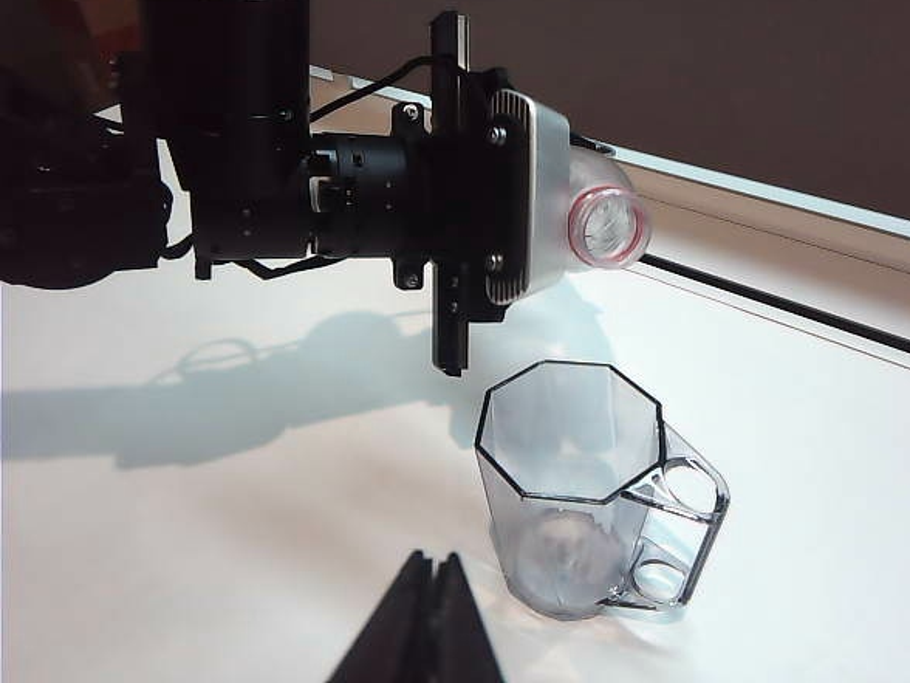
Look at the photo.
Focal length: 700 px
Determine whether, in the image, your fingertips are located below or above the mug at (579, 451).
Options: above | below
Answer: below
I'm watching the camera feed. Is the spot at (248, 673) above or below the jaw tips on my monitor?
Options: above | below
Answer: below
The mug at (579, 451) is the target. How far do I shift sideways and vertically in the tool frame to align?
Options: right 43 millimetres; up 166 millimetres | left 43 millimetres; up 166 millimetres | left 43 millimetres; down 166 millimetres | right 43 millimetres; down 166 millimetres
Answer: right 43 millimetres; down 166 millimetres
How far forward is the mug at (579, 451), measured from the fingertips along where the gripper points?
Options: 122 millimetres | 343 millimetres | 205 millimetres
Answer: 205 millimetres
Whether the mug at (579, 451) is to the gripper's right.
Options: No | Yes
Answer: Yes
